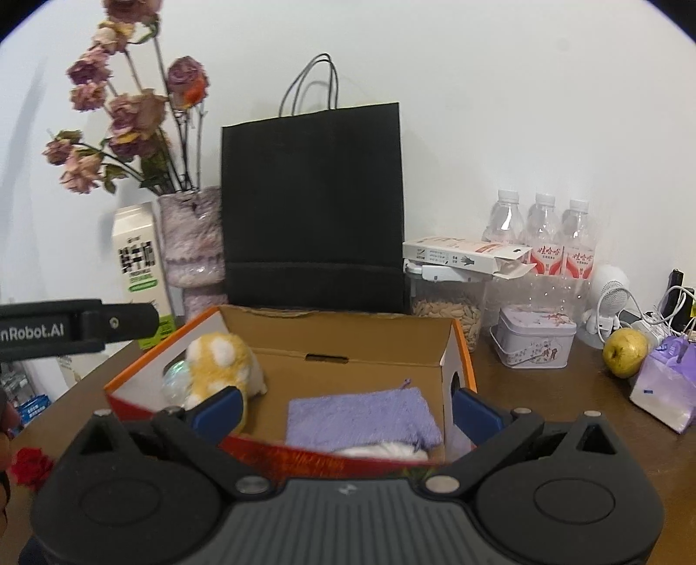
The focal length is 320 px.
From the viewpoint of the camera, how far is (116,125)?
10.88 inches

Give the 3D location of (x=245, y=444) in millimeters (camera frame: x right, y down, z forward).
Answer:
(-69, 89, 198)

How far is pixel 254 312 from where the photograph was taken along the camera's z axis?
42.2 centimetres

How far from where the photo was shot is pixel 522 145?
39.0cm

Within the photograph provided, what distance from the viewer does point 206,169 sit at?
19.53 inches

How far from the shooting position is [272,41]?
38.7cm

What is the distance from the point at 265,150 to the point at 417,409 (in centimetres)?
35.7

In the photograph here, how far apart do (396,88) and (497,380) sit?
43.6cm

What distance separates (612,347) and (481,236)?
0.26m

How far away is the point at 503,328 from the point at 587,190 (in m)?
0.28

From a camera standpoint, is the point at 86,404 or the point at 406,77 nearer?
the point at 86,404

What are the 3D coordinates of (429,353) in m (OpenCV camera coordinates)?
(0.100, 0.050, 0.392)

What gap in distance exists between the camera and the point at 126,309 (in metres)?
0.14

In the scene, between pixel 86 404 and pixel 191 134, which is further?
pixel 191 134

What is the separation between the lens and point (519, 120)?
0.38 metres

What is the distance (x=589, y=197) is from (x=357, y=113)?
38.7 centimetres

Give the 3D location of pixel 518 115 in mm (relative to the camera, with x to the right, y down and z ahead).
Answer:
(258, -301, 372)

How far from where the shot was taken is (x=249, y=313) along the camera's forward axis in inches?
16.69

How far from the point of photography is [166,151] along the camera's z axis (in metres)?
0.36

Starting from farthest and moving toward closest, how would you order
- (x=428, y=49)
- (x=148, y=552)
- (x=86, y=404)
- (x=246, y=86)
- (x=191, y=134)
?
(x=191, y=134) > (x=246, y=86) > (x=428, y=49) > (x=86, y=404) > (x=148, y=552)

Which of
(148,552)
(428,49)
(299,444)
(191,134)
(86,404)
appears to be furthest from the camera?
(191,134)

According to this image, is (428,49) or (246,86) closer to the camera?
(428,49)

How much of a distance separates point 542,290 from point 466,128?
26.6 centimetres
